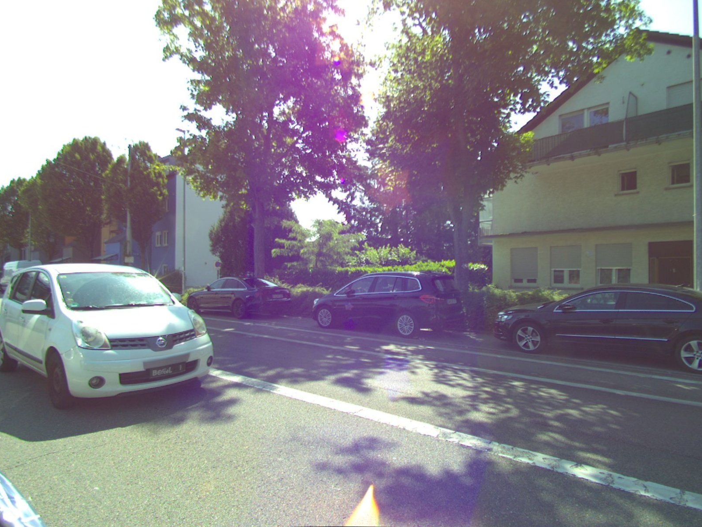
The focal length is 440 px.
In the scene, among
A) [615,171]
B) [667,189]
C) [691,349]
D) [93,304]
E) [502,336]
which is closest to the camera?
[93,304]

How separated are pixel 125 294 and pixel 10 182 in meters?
59.9

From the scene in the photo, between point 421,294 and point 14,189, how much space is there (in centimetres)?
5967

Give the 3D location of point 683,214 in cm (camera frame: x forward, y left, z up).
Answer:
(1545, -1157, 164)

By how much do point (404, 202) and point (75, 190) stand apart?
27.9 m

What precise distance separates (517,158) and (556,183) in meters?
8.11

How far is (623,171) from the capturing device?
55.7 ft

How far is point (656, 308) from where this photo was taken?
768 centimetres

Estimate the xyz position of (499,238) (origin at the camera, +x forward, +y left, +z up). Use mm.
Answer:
(19621, -6636, 1080)

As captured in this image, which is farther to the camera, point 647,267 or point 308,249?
point 308,249

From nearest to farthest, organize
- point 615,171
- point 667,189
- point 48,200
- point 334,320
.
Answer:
point 334,320 → point 667,189 → point 615,171 → point 48,200

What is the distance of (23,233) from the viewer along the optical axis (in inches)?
2047

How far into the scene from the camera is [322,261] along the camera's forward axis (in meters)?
22.7

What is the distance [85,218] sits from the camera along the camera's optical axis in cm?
3706

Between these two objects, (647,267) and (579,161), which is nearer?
(647,267)

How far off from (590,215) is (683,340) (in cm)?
1129

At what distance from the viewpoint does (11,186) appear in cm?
5231

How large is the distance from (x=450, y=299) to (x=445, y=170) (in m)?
4.05

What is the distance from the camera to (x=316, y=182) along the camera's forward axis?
66.6 ft

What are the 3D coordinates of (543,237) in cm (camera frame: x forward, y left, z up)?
(1893, -827, 108)

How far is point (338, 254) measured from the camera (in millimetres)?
23857

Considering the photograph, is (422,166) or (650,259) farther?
(650,259)

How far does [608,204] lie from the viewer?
678 inches
